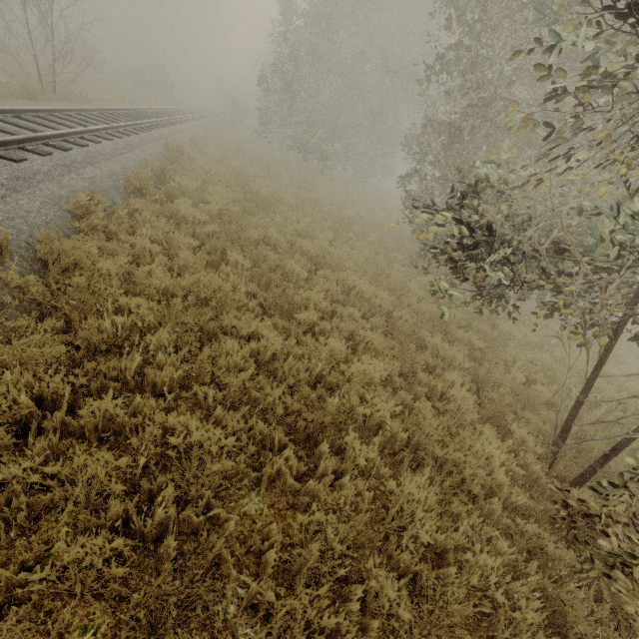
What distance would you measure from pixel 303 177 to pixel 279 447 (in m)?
20.4

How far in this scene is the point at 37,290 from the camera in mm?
3836

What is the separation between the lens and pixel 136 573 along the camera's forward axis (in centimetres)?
237

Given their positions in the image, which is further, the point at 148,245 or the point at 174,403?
the point at 148,245

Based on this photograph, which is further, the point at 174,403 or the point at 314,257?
the point at 314,257

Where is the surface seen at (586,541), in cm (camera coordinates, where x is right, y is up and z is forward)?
(287, -238, 343)

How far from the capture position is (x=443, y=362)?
648 centimetres

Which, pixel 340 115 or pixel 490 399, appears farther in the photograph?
pixel 340 115

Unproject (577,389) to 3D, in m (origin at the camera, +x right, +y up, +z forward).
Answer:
(5.36, -1.46, 6.64)

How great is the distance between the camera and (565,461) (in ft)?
15.3

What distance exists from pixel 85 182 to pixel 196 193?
9.42 ft

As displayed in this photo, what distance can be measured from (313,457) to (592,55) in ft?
18.3

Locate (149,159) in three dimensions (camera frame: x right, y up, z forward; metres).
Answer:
(-5.34, 5.03, 10.02)

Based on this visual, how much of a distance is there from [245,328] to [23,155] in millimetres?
6471

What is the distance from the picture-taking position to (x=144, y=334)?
4.49 metres

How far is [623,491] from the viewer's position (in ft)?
10.2

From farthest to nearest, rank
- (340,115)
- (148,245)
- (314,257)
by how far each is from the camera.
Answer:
(340,115), (314,257), (148,245)

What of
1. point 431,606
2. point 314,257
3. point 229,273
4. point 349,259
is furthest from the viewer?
point 349,259

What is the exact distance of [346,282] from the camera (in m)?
7.71

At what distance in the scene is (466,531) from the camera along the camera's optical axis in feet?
11.5

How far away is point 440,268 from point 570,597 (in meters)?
9.47

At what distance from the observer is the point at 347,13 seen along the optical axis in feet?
63.6

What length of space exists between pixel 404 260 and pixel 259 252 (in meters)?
6.47
